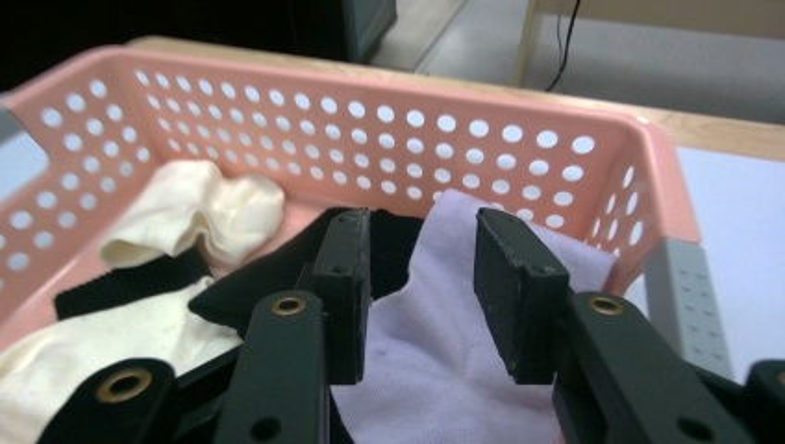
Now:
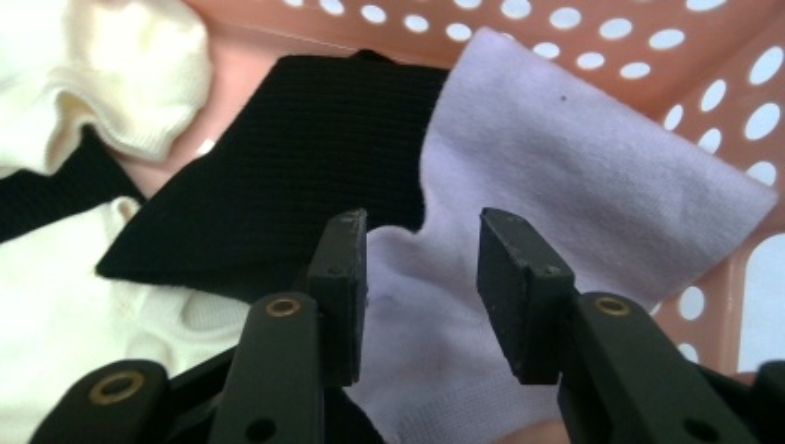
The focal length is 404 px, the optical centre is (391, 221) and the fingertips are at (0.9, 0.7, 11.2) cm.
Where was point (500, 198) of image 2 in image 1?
[463, 287]
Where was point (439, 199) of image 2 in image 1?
[420, 282]
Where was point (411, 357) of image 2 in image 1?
[396, 393]
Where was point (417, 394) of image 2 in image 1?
[399, 429]
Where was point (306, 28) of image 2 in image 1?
[345, 197]
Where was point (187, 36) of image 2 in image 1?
[273, 196]
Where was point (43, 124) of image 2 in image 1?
[180, 227]
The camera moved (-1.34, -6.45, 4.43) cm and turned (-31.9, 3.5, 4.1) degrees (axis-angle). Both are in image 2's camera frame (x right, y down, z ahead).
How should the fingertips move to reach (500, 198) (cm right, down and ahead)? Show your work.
In image 1: (463, 287)
Lens distortion: small
Corrected for the turn = (463, 287) rotated by (31.9, -3.5, -4.1) degrees = (438, 48)
Parallax in y = 48 - 198 = -150 px
Pixels from centre = 48 - 221 = -173 px
Depth = (focal length × move down - pixels from centre × move ahead) / parallax = (404 × (-6.45) - (-173) × 4.43) / (-150) = (-2605.8 - (-766.39)) / (-150) = -1839.41 / (-150) = 12.3 cm
Right of the camera = (x - centre x) × depth / focal length = (500 - 391) × 12.3 / 404 = 3.3 cm
Down from the camera = (y - centre y) × depth / focal length = (198 - 221) × 12.3 / 404 = -0.7 cm
Offset = (right, down, depth) - fingertips = (3.3, -0.7, 12.3) - (0.9, 0.7, 11.2) = (2.4, -1.4, 1.1) cm
Would closing now pinch that exact spot? maybe
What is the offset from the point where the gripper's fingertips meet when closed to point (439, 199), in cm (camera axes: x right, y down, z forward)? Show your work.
In image 1: (420, 282)
Lens distortion: small
Corrected for the turn = (420, 282) rotated by (31.9, -3.5, -4.1) degrees = (392, 46)
Parallax in y = 46 - 199 = -153 px
Pixels from centre = 46 - 221 = -175 px
Depth = (focal length × move down - pixels from centre × move ahead) / parallax = (404 × (-6.45) - (-175) × 4.43) / (-153) = (-2605.8 - (-775.25)) / (-153) = -1830.55 / (-153) = 12.0 cm
Right of the camera = (x - centre x) × depth / focal length = (439 - 391) × 12.0 / 404 = 1.4 cm
Down from the camera = (y - centre y) × depth / focal length = (199 - 221) × 12.0 / 404 = -0.7 cm
Offset = (right, down, depth) - fingertips = (1.4, -0.7, 12.0) - (0.9, 0.7, 11.2) = (0.5, -1.4, 0.8) cm
Would closing now pinch that exact spot? maybe
